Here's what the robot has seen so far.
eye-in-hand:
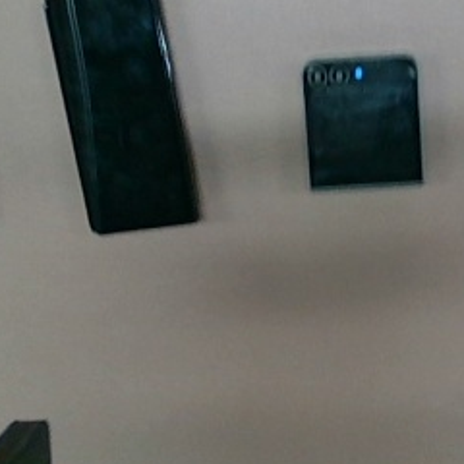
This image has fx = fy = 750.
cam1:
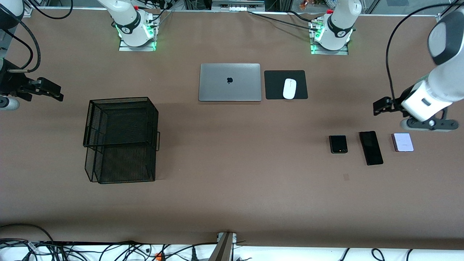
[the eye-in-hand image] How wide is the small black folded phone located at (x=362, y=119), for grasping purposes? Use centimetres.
~7.1 centimeters
